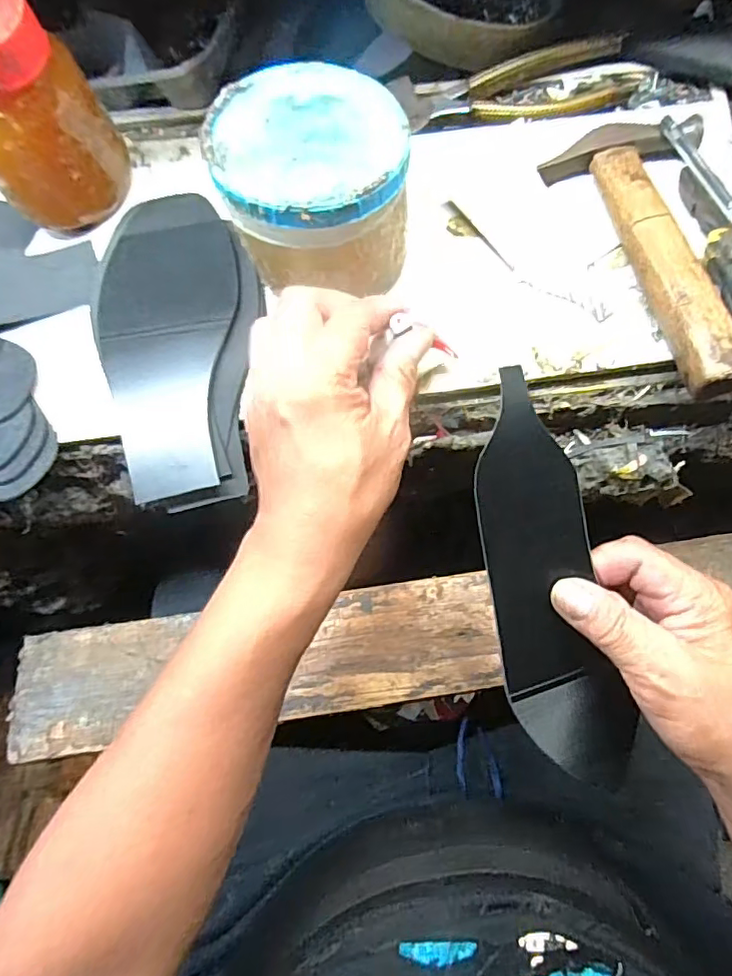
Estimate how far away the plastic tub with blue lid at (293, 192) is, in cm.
32.3
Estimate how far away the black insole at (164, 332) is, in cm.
34.2
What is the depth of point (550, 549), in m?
0.28
